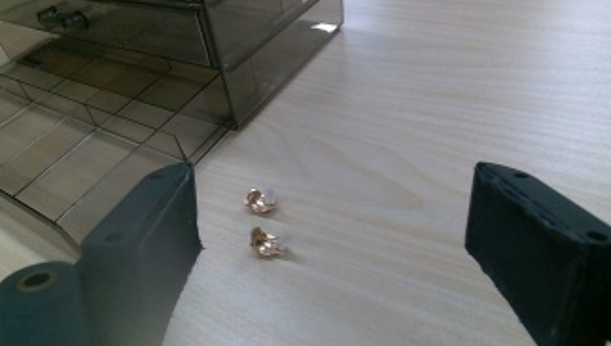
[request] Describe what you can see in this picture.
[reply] Two small shiny metallic items lie on a pale table between dark gripper fingers, beside a see-through smoky storage unit with an open drawer.
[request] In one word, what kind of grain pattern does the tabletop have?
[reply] Wood
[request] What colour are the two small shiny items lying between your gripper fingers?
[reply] Gold
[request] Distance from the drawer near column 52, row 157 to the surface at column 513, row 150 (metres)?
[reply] approx 0.242 m
